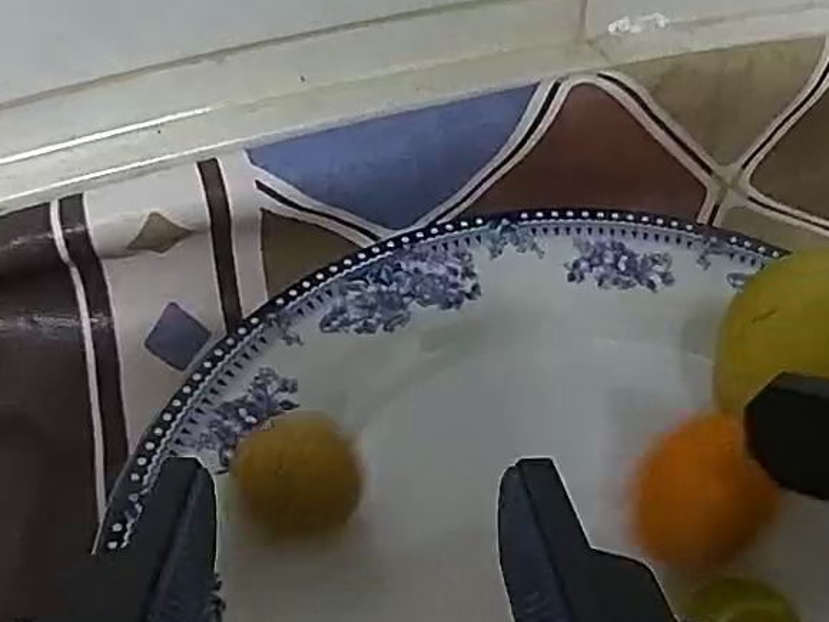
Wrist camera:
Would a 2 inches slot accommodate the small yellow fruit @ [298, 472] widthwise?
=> yes
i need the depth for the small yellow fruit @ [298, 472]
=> 7.2 inches
